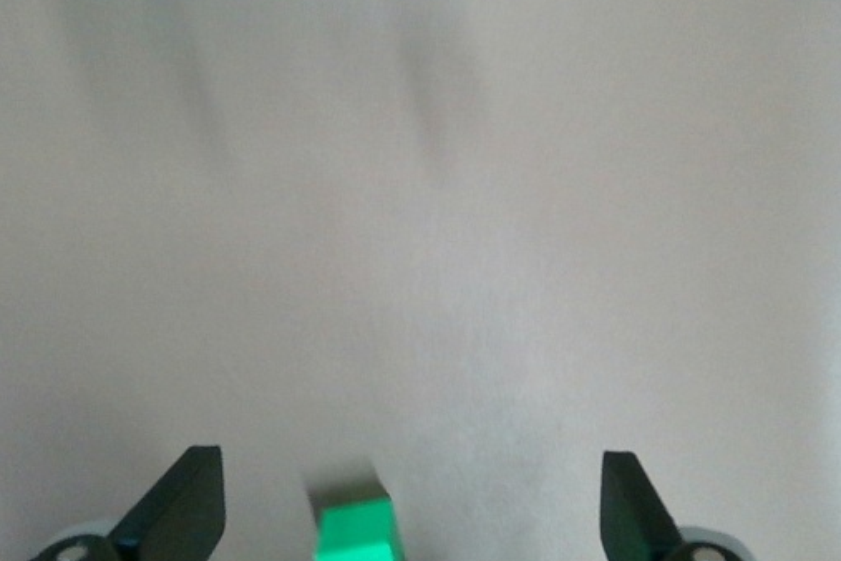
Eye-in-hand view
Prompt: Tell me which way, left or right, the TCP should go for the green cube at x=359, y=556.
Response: left

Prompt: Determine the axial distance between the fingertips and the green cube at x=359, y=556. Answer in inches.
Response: ~4.5 inches

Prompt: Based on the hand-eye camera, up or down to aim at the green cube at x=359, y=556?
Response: down

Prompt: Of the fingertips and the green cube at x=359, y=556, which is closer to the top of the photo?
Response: the fingertips

